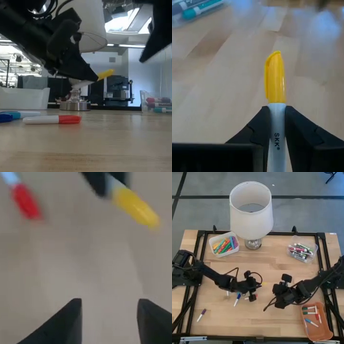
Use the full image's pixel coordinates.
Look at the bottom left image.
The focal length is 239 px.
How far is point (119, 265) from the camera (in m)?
0.239
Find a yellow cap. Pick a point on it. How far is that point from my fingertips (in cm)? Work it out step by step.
Where the fingertips would meet: at (112, 315), depth ~ 10.9 cm
Yellow cap: at (133, 205), depth ~ 14.0 cm
Forward = object depth - fingertip depth = 14.0 - 10.9 = 3.1 cm
Right of the fingertips ~ 1.6 cm
Down from the fingertips ~ -5.9 cm
Distance = sqrt(forward**2 + right**2 + down**2) = sqrt(3.1**2 + 1.6**2 + (-5.9)**2) = 6.9 cm
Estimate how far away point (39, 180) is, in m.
0.240
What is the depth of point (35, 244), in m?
0.225
